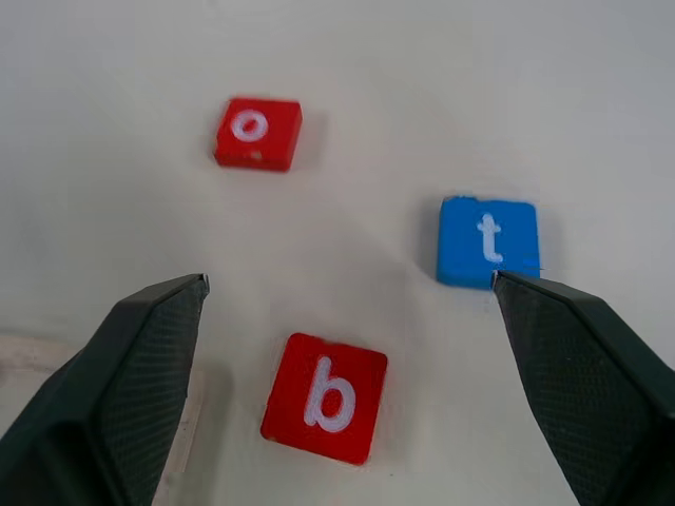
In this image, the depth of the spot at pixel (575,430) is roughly 7 centimetres.
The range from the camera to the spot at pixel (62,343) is 14 centimetres.
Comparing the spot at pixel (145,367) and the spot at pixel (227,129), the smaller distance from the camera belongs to the spot at pixel (145,367).
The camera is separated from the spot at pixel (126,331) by 7 centimetres.
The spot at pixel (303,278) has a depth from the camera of 14 centimetres.
